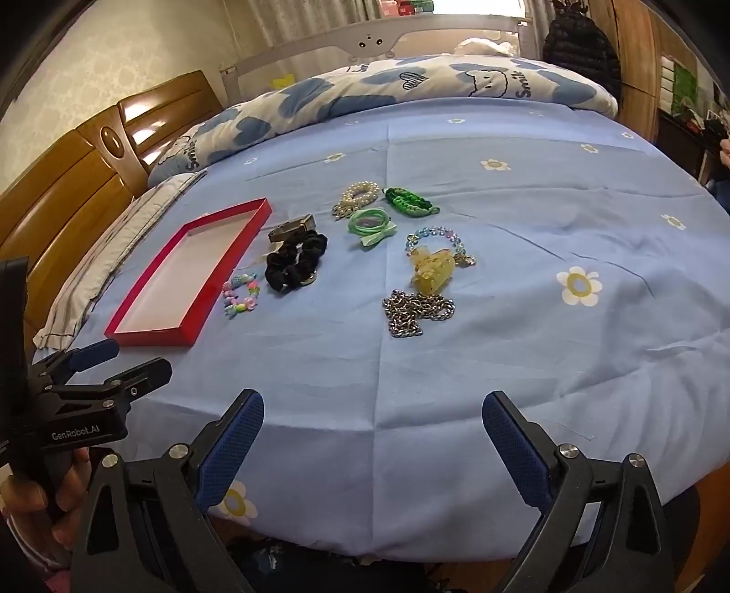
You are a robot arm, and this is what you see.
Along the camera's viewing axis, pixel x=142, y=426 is 20 centimeters out.
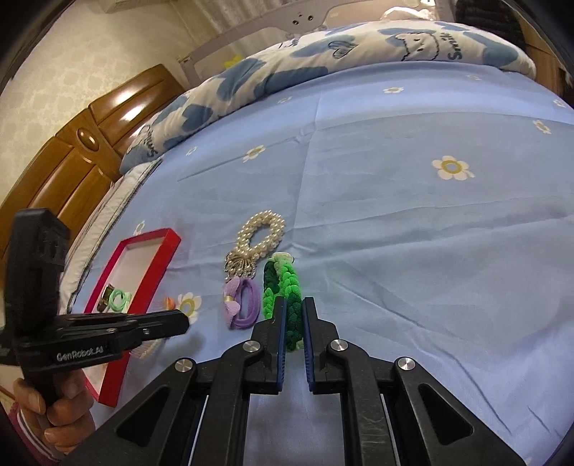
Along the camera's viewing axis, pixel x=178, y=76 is 117 centimeters out.
